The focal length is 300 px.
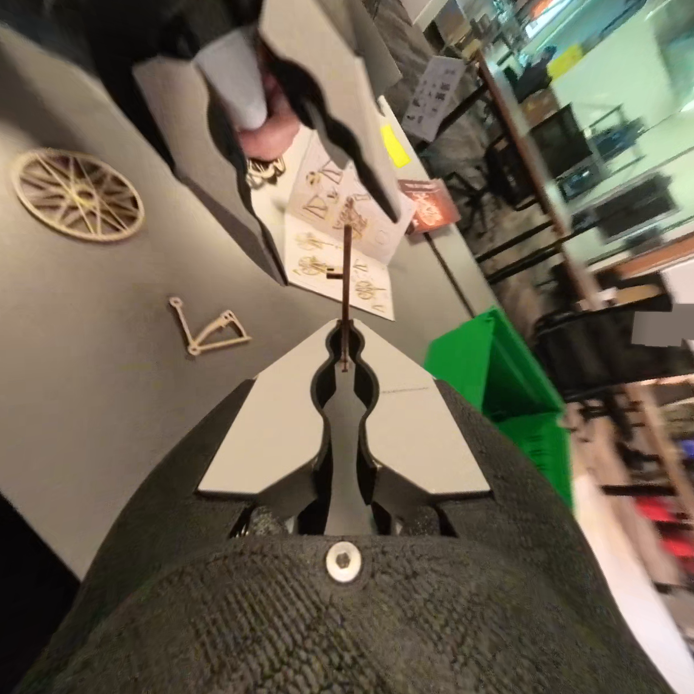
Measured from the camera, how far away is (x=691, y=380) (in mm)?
2663

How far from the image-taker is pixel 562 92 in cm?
472.2

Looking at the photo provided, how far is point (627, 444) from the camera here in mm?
4381

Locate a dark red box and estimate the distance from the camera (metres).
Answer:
[427,205], 0.558 metres

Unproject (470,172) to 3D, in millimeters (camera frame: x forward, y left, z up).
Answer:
(3647, -1472, 2089)

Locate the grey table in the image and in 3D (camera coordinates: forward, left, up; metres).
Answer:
(82,321), at (0.185, 0.161, 0.016)

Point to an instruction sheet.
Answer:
(337, 242)

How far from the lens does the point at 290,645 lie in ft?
0.135

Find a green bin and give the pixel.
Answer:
(490, 364)

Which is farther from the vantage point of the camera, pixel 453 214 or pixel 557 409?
pixel 453 214

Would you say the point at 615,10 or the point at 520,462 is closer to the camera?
the point at 520,462

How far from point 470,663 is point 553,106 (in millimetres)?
6681

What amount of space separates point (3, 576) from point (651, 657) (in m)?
1.149

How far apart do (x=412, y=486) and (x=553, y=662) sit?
3.1 cm

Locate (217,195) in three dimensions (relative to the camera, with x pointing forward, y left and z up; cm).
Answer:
(12.8, 5.4, 6.4)

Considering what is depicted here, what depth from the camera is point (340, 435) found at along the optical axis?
0.288 metres

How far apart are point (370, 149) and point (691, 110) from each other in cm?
691.2

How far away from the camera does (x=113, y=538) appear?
57 mm

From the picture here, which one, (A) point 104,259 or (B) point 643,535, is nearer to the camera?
(A) point 104,259

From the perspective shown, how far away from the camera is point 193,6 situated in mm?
121

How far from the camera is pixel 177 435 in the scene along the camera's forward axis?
0.654ft

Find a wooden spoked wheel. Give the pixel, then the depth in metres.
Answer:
(78, 195), 0.205 metres
